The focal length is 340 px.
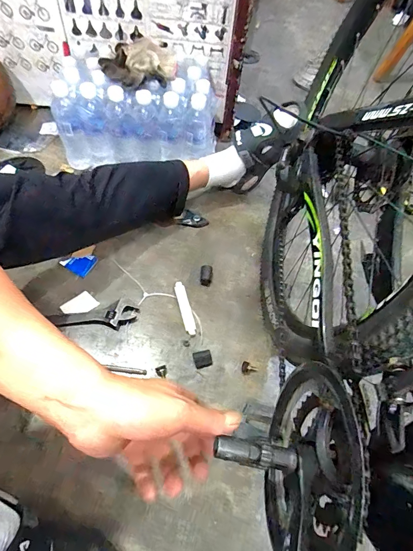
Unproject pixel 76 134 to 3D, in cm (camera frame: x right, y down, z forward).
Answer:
(-32.2, -35.0, 84.1)

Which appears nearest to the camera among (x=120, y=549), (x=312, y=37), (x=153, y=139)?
(x=120, y=549)

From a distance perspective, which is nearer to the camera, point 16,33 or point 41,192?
point 41,192

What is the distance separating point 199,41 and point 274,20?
3.272 ft

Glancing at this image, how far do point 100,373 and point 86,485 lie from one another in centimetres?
37.8

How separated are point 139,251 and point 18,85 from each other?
0.66 meters

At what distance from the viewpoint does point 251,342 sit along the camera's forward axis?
26.62 inches

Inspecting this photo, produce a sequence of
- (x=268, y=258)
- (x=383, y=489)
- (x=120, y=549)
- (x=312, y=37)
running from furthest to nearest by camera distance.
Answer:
(x=312, y=37) > (x=268, y=258) > (x=120, y=549) > (x=383, y=489)

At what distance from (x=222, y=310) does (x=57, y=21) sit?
0.82 m

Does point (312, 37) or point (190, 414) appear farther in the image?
point (312, 37)

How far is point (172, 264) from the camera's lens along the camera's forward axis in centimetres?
77.6

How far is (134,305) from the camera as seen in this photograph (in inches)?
27.51

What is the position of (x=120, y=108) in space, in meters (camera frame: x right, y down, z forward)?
(-0.203, -0.393, 0.793)

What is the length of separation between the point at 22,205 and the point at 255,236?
0.52m

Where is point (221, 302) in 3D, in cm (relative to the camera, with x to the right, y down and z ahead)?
(3.2, 5.9, 73.3)

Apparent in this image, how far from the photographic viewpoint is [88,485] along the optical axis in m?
0.54

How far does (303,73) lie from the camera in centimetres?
124.9

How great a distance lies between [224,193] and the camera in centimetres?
91.6

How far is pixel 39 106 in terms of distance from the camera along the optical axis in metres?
1.03

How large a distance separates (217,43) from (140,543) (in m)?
1.06

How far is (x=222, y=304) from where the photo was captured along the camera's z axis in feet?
2.40

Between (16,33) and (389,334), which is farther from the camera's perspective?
(16,33)

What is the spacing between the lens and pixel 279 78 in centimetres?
128.2
